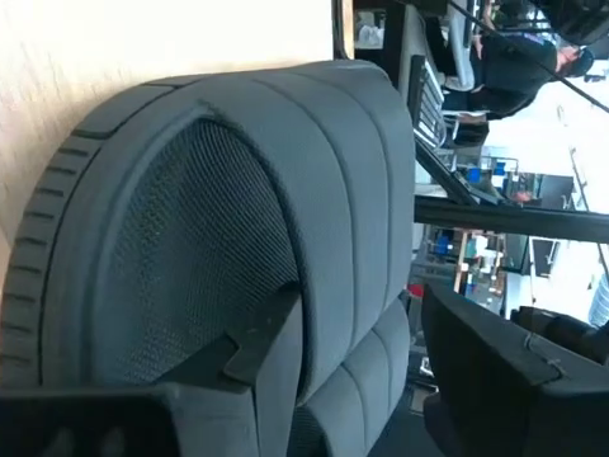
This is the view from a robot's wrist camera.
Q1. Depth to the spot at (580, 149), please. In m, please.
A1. approx. 3.410 meters

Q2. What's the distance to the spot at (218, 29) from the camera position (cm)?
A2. approx. 13.7 centimeters

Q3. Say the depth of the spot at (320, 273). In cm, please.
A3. approx. 10.8 centimeters

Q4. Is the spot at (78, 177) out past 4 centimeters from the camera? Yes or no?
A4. yes

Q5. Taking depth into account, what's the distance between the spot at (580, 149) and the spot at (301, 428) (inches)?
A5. approx. 162.7 inches

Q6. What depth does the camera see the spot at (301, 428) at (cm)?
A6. approx. 13.3 centimeters

